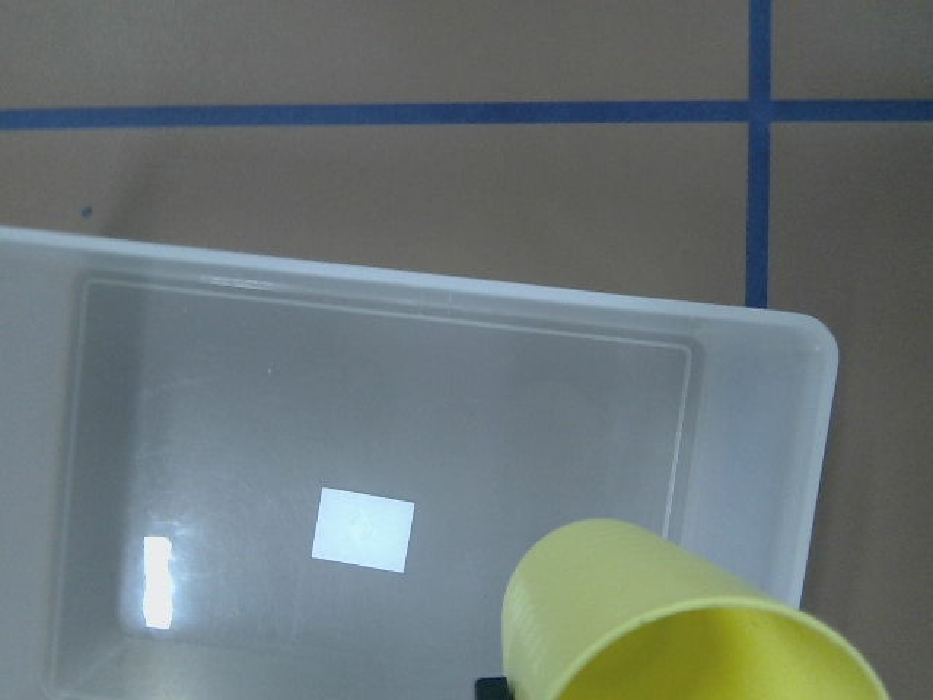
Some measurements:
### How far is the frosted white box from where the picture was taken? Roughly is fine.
314 mm

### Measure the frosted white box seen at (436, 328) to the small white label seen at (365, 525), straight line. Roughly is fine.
99 mm

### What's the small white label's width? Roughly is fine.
44 mm

